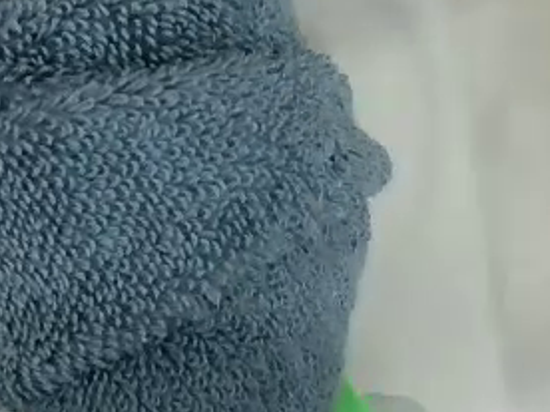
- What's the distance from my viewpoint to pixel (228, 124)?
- 3.8in.
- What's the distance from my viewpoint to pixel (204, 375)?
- 3.9in.
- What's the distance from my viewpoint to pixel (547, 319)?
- 9.0in.
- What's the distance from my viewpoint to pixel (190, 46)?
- 3.9in.
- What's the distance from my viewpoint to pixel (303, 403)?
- 4.2in.
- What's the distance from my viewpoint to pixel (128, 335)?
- 3.8in.
